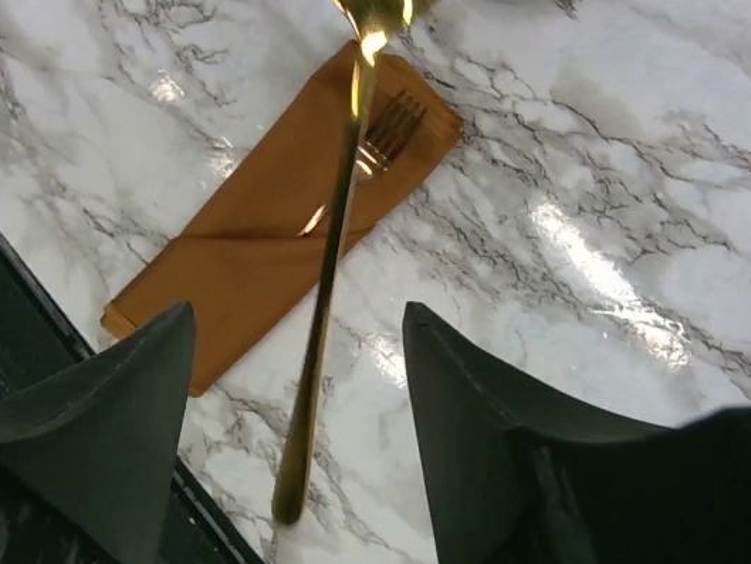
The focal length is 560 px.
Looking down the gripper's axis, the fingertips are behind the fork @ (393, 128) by 17.2 cm.
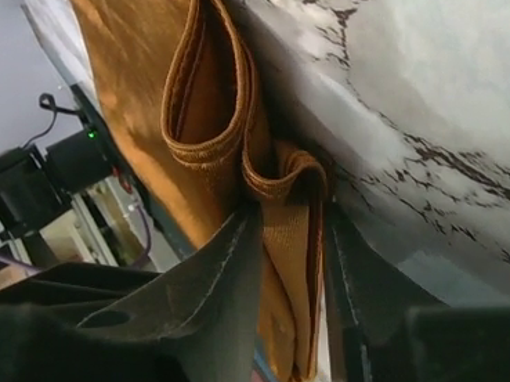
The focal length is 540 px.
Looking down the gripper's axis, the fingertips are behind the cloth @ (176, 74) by 3.6 cm.
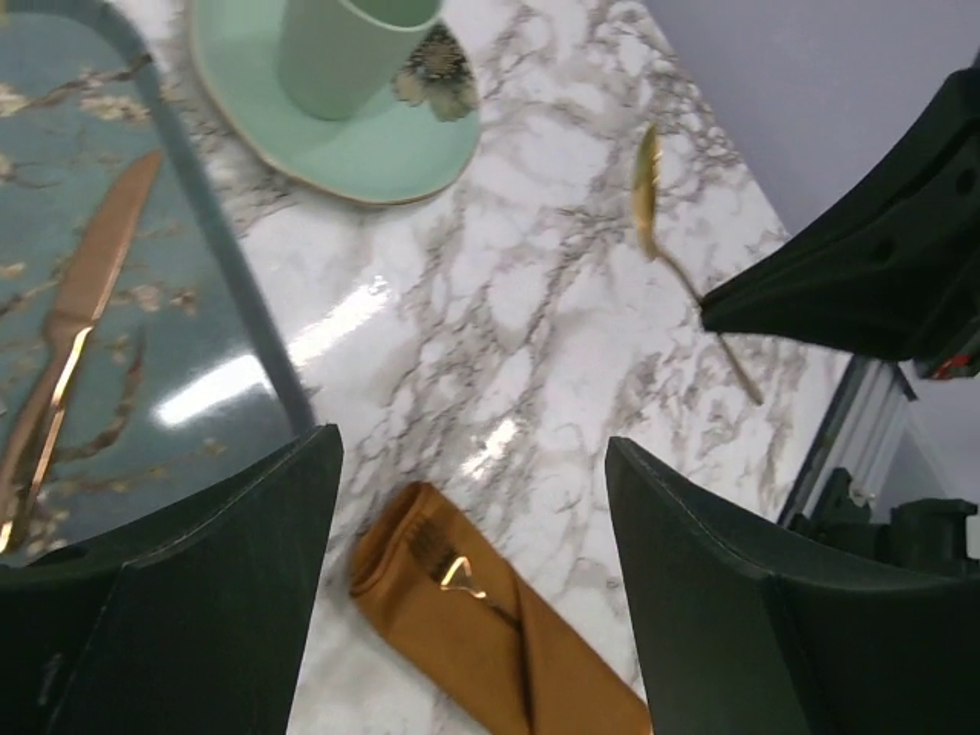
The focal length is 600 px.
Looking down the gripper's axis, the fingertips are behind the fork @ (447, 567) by 6.5 cm.
